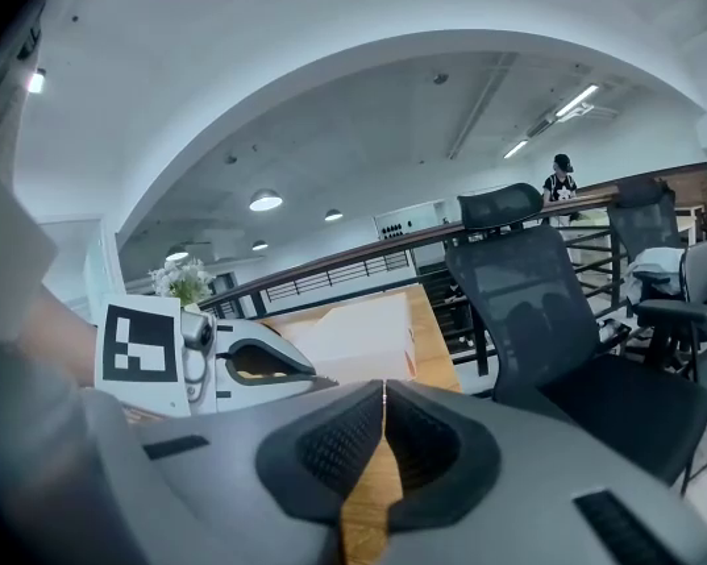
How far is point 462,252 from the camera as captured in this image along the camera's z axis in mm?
645

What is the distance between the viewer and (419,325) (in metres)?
0.459

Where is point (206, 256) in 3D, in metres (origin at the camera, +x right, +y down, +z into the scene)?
(-3.803, -0.656, 4.625)

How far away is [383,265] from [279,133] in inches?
191.95

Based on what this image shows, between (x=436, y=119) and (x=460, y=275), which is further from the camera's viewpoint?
(x=436, y=119)

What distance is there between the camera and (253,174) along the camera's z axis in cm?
398.4

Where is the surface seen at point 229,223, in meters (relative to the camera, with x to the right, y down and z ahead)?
(-3.942, -1.831, 5.792)

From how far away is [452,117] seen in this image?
130.05 inches

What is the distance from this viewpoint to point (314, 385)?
0.200 metres

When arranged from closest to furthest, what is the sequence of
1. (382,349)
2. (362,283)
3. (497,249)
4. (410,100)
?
(382,349) → (497,249) → (410,100) → (362,283)

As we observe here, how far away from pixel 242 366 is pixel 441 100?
186.64 inches

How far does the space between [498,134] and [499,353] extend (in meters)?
6.272

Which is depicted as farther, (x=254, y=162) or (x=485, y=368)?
(x=254, y=162)

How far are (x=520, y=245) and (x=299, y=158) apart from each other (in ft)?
15.306

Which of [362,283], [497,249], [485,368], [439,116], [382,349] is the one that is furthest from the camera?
[362,283]

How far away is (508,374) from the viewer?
0.466 metres

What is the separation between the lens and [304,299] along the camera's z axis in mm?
7219

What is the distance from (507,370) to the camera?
1.544 ft

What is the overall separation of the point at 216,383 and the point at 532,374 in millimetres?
764

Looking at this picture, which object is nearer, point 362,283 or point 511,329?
point 511,329

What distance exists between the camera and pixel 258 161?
142.10 inches

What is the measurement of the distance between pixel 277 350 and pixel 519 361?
26.50 inches

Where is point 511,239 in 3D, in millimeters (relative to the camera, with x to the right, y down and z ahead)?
(600, -170, 607)
